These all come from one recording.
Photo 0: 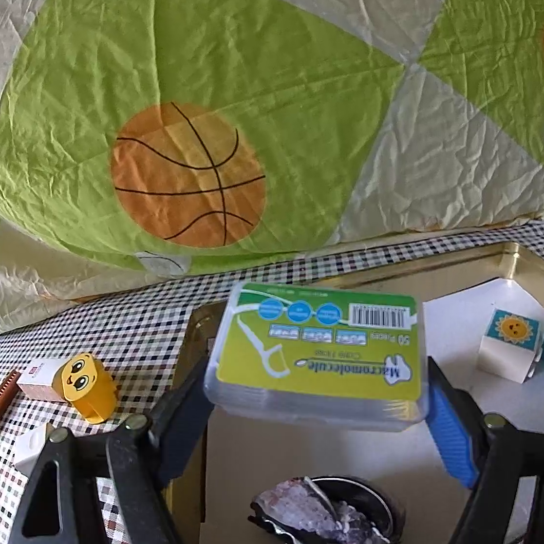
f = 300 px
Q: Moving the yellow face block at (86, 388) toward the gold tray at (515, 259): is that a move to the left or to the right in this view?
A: right
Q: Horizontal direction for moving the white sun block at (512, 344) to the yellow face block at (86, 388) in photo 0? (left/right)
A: left
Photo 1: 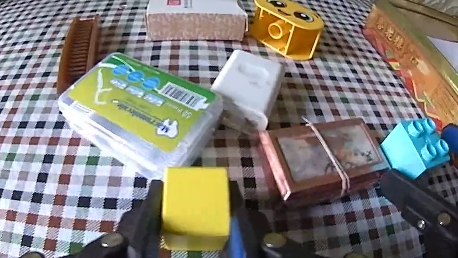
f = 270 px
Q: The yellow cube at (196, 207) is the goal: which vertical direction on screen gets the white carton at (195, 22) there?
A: down
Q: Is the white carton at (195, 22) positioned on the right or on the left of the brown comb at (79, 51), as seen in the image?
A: right
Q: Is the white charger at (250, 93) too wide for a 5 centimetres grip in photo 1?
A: no
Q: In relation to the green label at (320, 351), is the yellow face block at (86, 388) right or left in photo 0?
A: left
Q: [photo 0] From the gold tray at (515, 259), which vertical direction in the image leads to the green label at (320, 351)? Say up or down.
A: down
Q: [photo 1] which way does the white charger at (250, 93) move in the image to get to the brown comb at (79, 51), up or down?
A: up
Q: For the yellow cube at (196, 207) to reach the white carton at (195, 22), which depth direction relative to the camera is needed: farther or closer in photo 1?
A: farther
